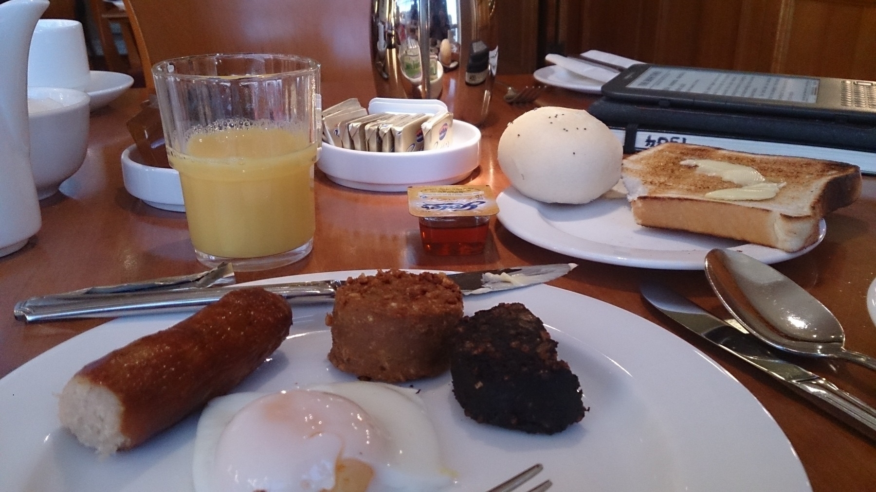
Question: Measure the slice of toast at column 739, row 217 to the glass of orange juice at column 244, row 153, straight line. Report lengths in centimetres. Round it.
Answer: 22 cm or so.

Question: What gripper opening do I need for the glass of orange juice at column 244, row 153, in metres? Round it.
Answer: Just about 0.07 m.

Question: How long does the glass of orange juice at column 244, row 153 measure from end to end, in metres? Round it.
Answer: Best guess, 0.10 m.

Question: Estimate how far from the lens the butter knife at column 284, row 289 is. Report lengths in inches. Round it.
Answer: The depth is 13 in.

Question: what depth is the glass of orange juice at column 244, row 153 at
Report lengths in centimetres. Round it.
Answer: 35 cm.

